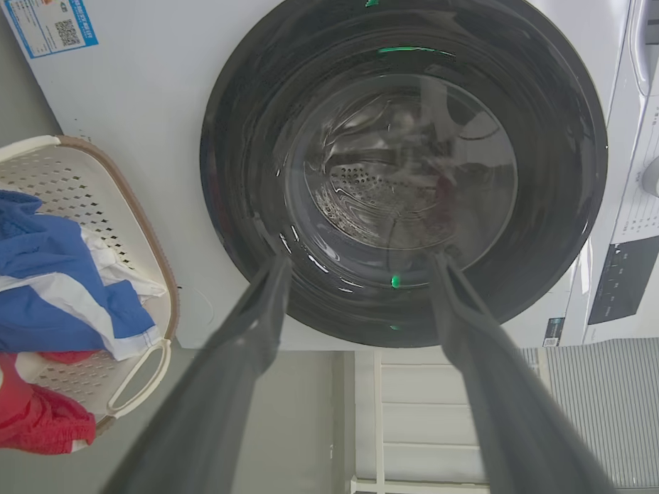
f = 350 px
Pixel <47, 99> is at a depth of 49.5 centimeters.
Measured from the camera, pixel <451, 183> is 46.5 centimeters away.
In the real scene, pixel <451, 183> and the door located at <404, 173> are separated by 6.6 centimeters, point to point.
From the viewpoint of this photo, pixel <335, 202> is 53.4 centimeters away.
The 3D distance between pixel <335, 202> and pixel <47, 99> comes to 41.2 centimeters.
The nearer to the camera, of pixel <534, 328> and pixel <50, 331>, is pixel <50, 331>.
